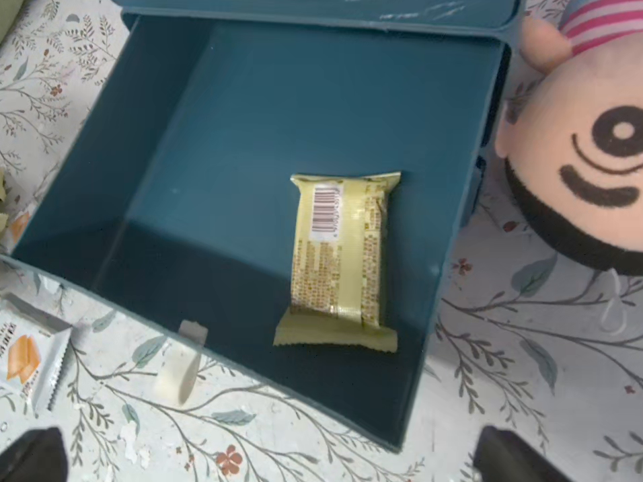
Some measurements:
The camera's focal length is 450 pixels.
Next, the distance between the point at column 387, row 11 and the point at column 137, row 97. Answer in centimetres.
14.8cm
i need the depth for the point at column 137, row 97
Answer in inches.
Maybe 9.5in.
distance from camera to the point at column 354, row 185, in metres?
About 0.227m.
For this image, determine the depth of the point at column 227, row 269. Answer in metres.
The depth is 0.238m.
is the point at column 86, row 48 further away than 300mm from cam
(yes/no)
yes
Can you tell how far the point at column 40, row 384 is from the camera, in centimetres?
Around 30.5cm.
